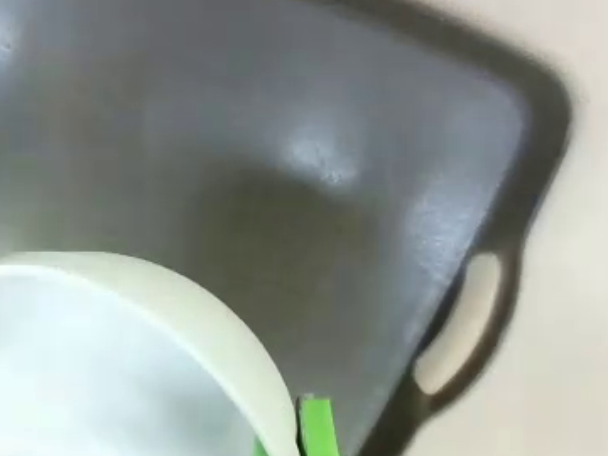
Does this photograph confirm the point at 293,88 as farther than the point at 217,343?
Yes

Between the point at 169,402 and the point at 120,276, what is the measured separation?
4.8 cm

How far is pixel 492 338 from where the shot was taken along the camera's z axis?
0.992 feet

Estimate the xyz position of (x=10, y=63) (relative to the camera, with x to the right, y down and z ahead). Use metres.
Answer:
(-0.179, -0.104, 0.340)

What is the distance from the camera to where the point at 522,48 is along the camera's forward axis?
0.303 meters

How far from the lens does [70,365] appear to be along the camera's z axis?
0.496 ft

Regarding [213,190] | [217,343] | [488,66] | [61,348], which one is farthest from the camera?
[213,190]

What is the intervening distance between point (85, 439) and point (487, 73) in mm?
263

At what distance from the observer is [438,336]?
0.339 m

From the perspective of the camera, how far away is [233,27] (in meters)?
0.322

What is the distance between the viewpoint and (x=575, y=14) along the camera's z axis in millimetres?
301

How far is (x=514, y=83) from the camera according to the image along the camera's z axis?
308 millimetres

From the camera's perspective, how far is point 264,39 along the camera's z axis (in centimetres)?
32.1

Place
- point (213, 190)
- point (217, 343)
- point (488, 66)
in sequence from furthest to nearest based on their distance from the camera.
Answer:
point (213, 190), point (488, 66), point (217, 343)

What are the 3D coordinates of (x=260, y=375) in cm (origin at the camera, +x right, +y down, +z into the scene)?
(-0.9, 3.1, 12.6)

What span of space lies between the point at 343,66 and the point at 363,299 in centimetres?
12.9

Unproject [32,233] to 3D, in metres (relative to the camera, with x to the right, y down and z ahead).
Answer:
(-0.169, 0.002, 0.358)

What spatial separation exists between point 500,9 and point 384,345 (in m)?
0.199

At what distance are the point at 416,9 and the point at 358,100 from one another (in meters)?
0.059

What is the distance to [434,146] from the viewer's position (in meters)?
0.322

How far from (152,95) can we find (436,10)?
0.162 metres

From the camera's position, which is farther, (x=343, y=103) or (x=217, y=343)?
(x=343, y=103)

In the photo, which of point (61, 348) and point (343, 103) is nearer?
point (61, 348)
